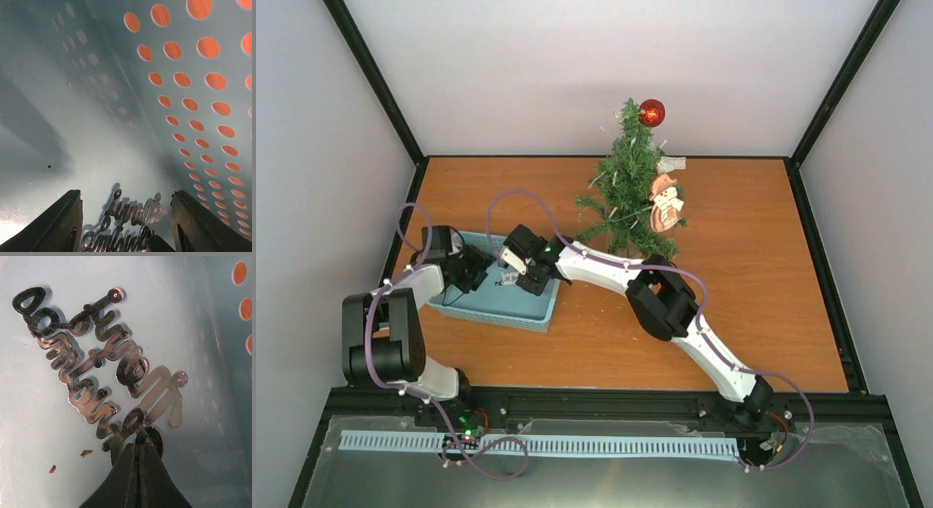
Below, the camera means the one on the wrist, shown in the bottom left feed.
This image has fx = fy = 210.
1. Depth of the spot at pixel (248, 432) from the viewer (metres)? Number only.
0.090
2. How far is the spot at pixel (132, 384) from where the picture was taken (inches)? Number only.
3.7
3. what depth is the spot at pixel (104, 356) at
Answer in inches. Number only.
3.7
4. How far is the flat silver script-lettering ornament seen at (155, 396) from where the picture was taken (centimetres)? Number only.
9.5
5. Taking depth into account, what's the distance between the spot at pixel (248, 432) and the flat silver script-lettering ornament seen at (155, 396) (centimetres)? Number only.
4.5
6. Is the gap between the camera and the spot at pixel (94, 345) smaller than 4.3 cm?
nope
